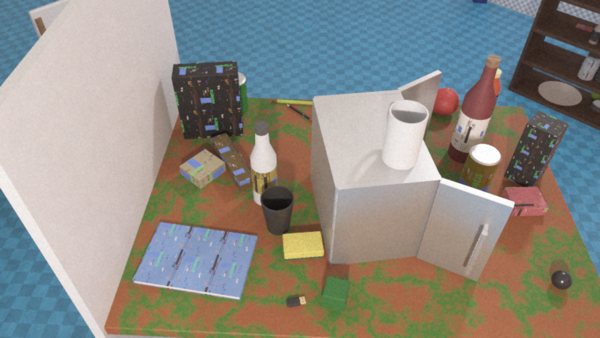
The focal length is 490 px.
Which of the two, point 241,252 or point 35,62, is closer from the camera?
point 35,62

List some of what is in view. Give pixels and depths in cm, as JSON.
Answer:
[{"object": "box", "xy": [536, 149], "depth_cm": 115.5}, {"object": "pencil", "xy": [292, 102], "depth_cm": 146.5}, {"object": "ball", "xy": [561, 279], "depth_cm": 100.6}, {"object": "bottle", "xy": [262, 161], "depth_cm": 108.4}]

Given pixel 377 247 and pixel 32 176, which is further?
pixel 377 247

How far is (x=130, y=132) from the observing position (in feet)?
3.483

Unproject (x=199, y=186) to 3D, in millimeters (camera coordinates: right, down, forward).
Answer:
(-251, 43, 1217)

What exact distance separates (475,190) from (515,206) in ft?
1.080

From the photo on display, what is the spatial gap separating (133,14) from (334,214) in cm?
61.3

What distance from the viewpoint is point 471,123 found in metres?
1.203

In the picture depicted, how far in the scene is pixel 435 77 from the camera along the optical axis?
1156mm

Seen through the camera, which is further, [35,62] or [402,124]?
[402,124]

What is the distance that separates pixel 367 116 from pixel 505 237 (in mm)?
437

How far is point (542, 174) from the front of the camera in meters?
1.244

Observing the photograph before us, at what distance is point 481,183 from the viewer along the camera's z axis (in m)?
1.184

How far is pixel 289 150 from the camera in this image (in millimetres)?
1327

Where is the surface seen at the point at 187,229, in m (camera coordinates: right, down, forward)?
(-0.259, 0.140, 1.121)

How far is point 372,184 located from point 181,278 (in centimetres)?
45.6

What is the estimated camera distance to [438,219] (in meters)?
0.971

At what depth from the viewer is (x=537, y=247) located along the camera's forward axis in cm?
110.5
